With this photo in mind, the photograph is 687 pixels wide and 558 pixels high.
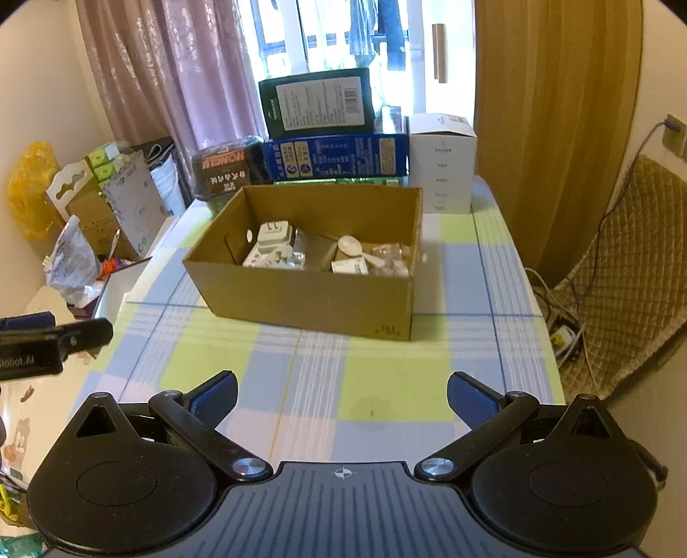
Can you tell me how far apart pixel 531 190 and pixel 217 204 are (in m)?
0.820

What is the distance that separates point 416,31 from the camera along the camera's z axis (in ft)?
3.679

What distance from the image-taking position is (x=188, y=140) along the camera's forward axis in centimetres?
139.7

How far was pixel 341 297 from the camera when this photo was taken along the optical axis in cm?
40.5

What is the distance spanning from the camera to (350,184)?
0.507m

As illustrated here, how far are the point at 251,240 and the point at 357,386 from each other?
1.179 ft

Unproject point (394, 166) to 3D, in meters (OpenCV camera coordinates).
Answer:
(0.098, -0.243, 0.559)

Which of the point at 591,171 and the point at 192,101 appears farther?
the point at 192,101

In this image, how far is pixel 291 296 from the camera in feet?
1.399

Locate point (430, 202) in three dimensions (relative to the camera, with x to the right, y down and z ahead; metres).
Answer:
(0.182, -0.194, 0.627)

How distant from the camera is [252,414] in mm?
398

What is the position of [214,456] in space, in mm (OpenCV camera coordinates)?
(-27, 34, 59)

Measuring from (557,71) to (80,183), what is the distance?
6.066ft

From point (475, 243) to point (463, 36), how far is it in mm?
558

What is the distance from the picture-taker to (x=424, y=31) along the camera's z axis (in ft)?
3.603

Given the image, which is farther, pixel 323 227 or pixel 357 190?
pixel 323 227

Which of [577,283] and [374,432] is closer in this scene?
[374,432]

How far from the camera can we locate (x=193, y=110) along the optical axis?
1.291 metres

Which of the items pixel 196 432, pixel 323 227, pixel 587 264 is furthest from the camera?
pixel 587 264

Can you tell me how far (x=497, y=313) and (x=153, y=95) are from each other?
1.811m

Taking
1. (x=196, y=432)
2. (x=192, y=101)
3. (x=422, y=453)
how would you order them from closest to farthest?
(x=196, y=432) < (x=422, y=453) < (x=192, y=101)

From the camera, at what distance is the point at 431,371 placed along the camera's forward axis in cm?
41.6

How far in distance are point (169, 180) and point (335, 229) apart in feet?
4.090
